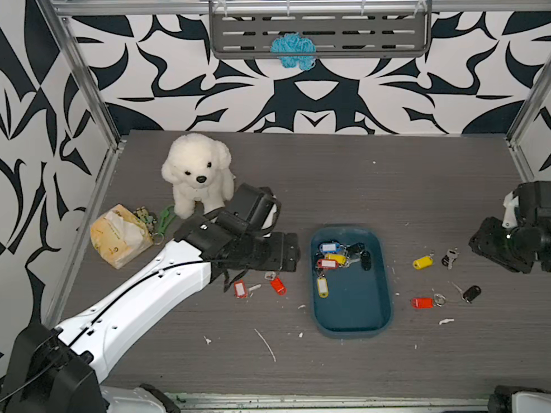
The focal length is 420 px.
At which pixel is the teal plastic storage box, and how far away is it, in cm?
(361, 304), 90.0 cm
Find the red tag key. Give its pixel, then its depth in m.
(439, 301), 0.916 m
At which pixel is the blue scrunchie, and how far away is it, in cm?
(289, 42), 92.0 cm
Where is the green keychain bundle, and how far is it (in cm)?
(156, 226), 102.7 cm
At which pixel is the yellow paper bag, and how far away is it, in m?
(119, 235), 0.959 m
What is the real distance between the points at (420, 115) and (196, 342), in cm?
84.3
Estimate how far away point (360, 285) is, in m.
0.940
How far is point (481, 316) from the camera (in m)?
0.913
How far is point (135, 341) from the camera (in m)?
0.487
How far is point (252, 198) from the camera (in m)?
0.623
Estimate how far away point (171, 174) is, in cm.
95.5
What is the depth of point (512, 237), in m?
0.688
